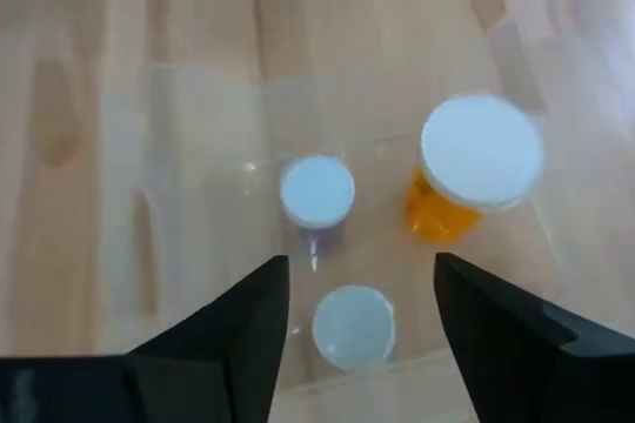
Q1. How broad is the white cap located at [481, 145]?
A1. 0.043 m

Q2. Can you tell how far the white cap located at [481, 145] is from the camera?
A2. 0.134 m

